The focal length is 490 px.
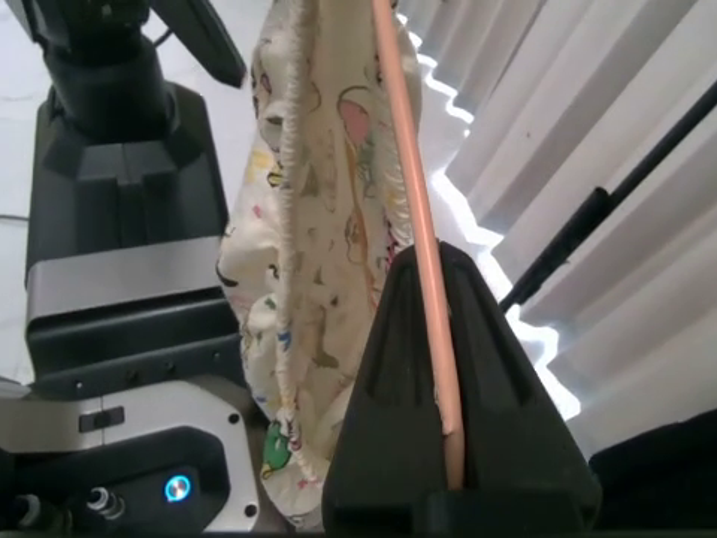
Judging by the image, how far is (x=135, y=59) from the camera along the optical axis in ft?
1.335

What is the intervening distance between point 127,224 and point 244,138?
1.299 metres

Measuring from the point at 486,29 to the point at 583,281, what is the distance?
3.622 ft

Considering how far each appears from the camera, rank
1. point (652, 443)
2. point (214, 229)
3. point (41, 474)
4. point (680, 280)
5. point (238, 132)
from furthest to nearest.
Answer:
1. point (238, 132)
2. point (680, 280)
3. point (652, 443)
4. point (214, 229)
5. point (41, 474)

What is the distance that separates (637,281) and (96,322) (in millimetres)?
1200

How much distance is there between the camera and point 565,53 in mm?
1305

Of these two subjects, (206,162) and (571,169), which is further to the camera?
(571,169)

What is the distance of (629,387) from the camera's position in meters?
1.114

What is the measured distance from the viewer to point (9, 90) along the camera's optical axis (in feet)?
4.882

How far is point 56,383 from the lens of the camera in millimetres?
355

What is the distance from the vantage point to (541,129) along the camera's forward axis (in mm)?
1402

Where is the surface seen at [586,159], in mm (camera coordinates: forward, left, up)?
(1258, -615, 296)

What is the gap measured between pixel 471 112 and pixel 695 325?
126.4 centimetres

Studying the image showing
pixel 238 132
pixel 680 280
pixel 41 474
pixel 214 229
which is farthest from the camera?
pixel 238 132

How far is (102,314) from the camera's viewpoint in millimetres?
364

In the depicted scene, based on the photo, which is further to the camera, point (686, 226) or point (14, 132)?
point (14, 132)

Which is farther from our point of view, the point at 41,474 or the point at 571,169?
the point at 571,169

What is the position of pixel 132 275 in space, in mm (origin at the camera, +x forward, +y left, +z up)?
(379, 171, -5)

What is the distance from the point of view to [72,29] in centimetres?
35.8

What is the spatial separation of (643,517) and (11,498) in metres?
0.638

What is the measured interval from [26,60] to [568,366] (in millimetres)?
1896

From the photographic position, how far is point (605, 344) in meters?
1.223

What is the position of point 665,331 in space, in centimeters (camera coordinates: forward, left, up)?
(109.0, -72.7, -14.7)
